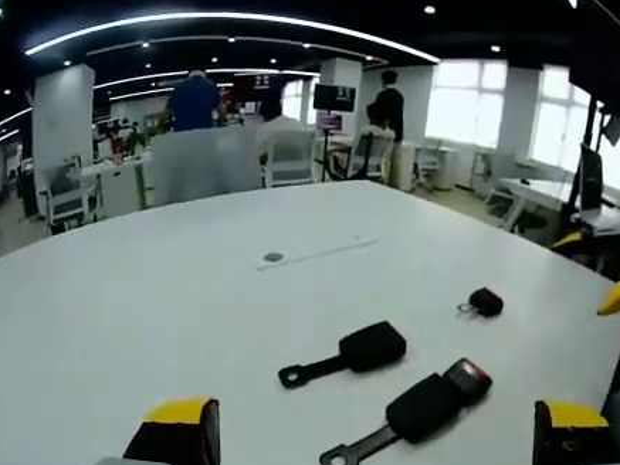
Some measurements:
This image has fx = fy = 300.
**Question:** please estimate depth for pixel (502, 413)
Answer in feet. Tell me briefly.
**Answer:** Looks like 0.8 ft.

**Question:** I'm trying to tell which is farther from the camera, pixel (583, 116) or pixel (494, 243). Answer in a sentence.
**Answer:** Pixel (583, 116) is farther.

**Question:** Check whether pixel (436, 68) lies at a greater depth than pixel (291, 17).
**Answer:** yes

